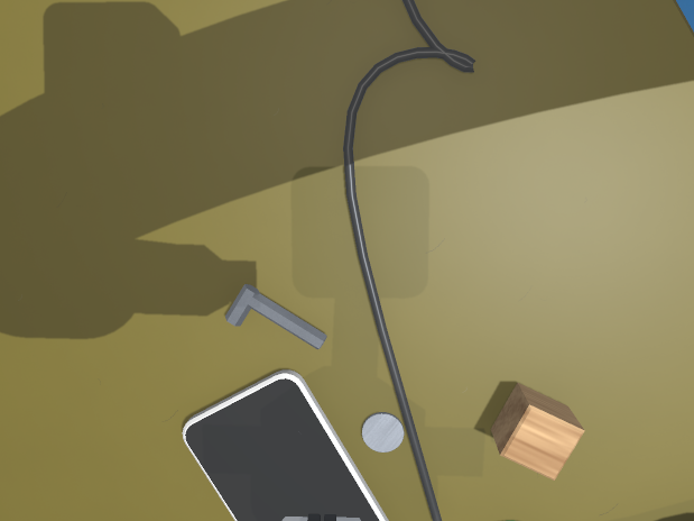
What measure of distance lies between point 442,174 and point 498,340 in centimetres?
8.4

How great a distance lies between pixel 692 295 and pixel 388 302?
0.460 feet

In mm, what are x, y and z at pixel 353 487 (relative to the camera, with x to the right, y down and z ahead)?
(3, 114, 297)

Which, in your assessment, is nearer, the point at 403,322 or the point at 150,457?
the point at 403,322

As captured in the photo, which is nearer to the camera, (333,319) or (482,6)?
(482,6)

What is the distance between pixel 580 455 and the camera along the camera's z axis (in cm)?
29.4

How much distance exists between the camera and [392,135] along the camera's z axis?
27.0 centimetres

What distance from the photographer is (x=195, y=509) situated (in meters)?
0.315

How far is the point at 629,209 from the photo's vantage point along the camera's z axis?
0.269m

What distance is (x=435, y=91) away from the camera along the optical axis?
0.871 feet

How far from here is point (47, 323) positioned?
0.300m

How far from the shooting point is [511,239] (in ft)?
0.904

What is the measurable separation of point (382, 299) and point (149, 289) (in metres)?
0.115

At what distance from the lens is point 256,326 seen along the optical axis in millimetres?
293

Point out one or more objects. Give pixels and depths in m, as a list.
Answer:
- phone (279, 458): 0.296 m
- hex key (274, 314): 0.283 m
- block (536, 431): 0.264 m
- coin (382, 432): 0.296 m

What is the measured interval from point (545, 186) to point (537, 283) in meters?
0.045

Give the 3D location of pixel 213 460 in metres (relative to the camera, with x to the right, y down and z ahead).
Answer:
(-0.067, 0.101, 0.299)

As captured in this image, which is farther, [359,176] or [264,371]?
[264,371]
